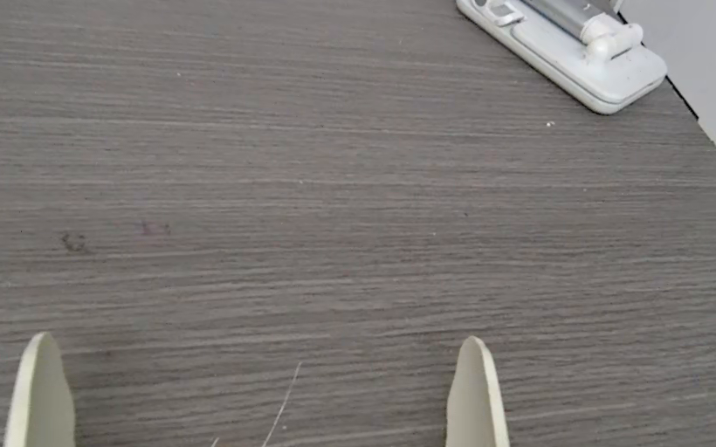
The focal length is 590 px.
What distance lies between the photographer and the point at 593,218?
0.819 feet

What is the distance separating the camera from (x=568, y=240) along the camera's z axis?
0.24m

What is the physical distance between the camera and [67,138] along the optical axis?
21.8 cm

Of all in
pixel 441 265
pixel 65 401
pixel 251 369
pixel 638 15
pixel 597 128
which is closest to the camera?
pixel 65 401

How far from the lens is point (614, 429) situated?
0.595 ft

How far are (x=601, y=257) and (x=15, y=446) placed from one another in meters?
0.21

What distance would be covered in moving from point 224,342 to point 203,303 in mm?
15

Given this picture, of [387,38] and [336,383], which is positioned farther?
[387,38]

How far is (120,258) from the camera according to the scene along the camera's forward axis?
188mm

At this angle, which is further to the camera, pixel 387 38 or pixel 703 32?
pixel 703 32

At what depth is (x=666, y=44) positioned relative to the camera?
1.421 feet

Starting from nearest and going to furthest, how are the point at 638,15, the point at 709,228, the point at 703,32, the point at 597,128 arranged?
the point at 709,228, the point at 597,128, the point at 703,32, the point at 638,15

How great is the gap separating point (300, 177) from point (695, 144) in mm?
211

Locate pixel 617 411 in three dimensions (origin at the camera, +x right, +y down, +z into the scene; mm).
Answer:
(85, 58, 187)

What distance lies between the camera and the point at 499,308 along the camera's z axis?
205 mm

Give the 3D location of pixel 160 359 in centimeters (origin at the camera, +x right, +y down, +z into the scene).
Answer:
(-5.7, 3.7, 16.7)

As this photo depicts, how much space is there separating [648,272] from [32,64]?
259 mm

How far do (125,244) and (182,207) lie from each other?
24 mm

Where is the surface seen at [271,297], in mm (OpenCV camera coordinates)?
(-28, 23, 189)

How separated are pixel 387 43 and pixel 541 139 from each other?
0.299ft

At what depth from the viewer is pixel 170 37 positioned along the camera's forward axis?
0.27m

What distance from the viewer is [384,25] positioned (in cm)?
31.7

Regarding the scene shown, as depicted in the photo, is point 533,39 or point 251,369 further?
point 533,39
